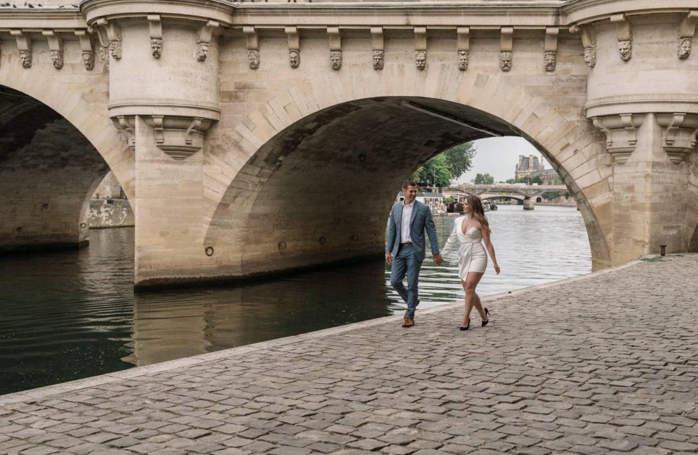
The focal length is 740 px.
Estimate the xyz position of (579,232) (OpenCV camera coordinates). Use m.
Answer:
(12.34, 0.29, 39.95)

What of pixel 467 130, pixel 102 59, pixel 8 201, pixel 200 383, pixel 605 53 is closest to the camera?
pixel 200 383

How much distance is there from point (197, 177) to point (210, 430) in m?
11.1

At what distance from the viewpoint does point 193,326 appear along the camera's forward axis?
11529mm

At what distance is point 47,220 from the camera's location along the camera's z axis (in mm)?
25510

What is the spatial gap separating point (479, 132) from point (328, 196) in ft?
14.9

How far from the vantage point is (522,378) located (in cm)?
552

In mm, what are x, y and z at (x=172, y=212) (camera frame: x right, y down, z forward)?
(-3557, -302, 14714)

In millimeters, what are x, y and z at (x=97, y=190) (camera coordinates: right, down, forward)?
(-14313, -2112, 41464)

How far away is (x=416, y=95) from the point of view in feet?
46.8

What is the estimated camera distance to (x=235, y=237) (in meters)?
16.0

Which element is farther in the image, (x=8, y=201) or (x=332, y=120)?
(x=8, y=201)

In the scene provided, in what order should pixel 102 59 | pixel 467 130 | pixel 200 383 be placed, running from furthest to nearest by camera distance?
1. pixel 467 130
2. pixel 102 59
3. pixel 200 383

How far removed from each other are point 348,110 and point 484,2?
357cm

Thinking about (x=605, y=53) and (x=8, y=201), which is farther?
(x=8, y=201)

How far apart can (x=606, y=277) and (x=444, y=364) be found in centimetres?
610

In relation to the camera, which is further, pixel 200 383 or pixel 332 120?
pixel 332 120

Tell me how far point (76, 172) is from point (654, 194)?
19702mm

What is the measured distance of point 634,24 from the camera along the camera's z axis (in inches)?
502

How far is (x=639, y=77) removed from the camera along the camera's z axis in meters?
12.8

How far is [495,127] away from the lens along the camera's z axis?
18818 millimetres

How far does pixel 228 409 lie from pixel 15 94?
16.6m

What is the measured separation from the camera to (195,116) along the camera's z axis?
47.5 ft
